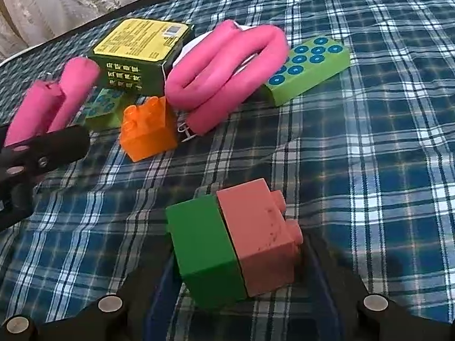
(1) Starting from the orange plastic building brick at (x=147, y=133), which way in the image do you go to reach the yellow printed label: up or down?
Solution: Up
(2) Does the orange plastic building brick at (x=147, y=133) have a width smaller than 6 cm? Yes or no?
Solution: Yes
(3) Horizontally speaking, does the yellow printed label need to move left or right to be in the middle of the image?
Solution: Right
